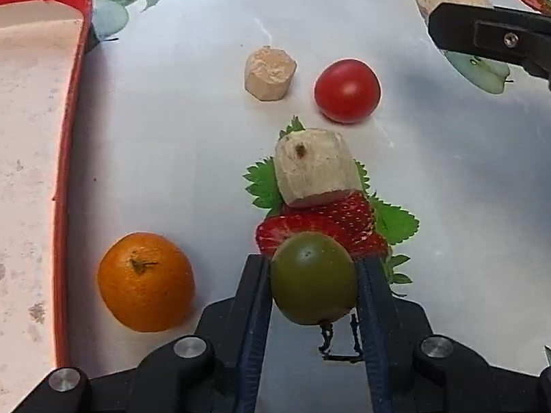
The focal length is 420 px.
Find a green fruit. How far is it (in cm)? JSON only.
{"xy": [312, 267], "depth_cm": 11.3}
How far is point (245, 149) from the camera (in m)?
0.20
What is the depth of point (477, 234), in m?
0.20
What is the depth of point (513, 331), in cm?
17.5
